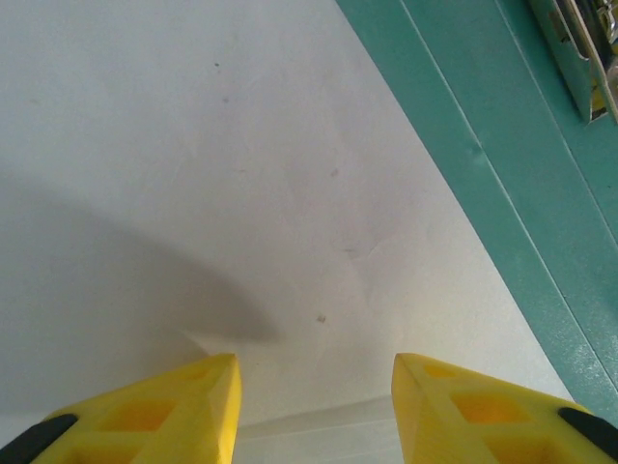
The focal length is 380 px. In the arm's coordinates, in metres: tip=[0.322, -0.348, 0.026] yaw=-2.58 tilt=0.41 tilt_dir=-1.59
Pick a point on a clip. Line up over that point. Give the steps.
Clip: at (584, 48)
Going straight down, the gripper lands at: (311, 364)
Gap right in the image ~ 0.071 m
Gap up in the image ~ 0.079 m
Image right, in the arm's axes = (cos(yaw), sin(yaw)) = (cos(-2.58), sin(-2.58)) = (-0.846, -0.533)
Image up, in the arm's axes = (-sin(yaw), cos(yaw)) = (0.533, -0.846)
Move = gap right * image right + gap up * image up = 0.071 * (-0.846, -0.533) + 0.079 * (0.533, -0.846) = (-0.018, -0.105) m
New position = tip + move = (0.322, -0.348) + (-0.018, -0.105) = (0.304, -0.453) m
Length of the move = sqrt((-0.018)**2 + (-0.105)**2) = 0.107 m
Lined up already (within 0.02 m)? 0.107 >= 0.02, so no
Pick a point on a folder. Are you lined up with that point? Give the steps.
Folder: at (502, 174)
Going straight down, the gripper lands at: (311, 364)
Gap right in the image ~ 0.054 m
Gap up in the image ~ 0.048 m
Image right, in the arm's axes = (cos(yaw), sin(yaw)) = (cos(-2.58), sin(-2.58)) = (-0.846, -0.533)
Image up, in the arm's axes = (-sin(yaw), cos(yaw)) = (0.533, -0.846)
Move = gap right * image right + gap up * image up = 0.054 * (-0.846, -0.533) + 0.048 * (0.533, -0.846) = (-0.020, -0.069) m
New position = tip + move = (0.322, -0.348) + (-0.020, -0.069) = (0.302, -0.417) m
Length of the move = sqrt((-0.020)**2 + (-0.069)**2) = 0.072 m
Lined up (within 0.02 m)? 0.072 >= 0.02, so no
